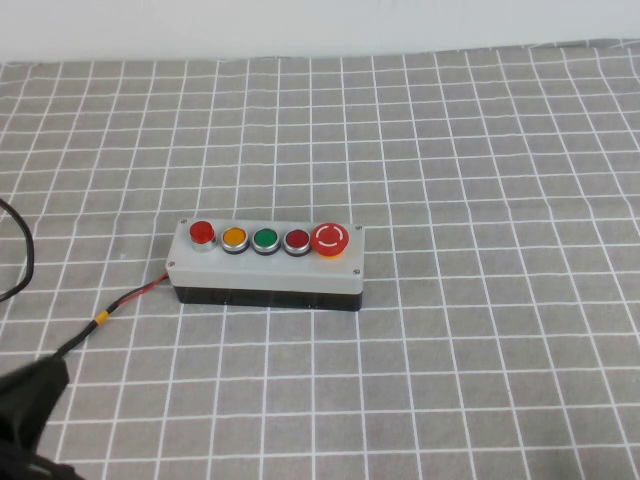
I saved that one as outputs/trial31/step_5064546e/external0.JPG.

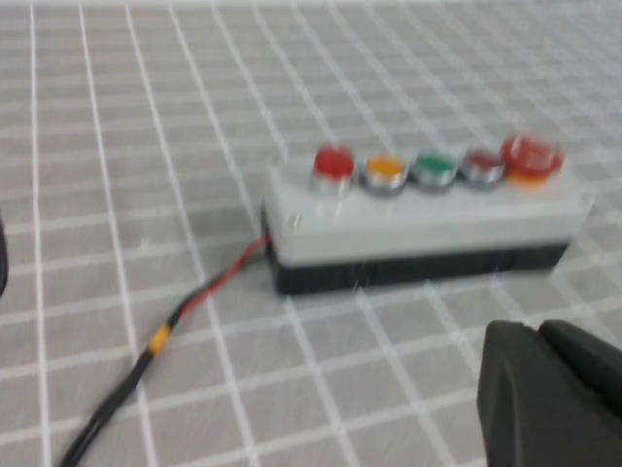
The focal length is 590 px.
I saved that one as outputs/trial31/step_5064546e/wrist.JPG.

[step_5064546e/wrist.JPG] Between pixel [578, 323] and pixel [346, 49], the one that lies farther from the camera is pixel [346, 49].
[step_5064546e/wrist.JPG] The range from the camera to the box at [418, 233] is 0.349 m.
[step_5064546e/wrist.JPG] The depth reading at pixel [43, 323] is 0.344 m.
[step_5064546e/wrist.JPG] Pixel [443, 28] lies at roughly 0.678 m from the camera.
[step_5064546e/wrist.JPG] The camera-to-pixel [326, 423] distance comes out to 0.313 m.
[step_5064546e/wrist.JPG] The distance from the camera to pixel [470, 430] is 0.317 m.
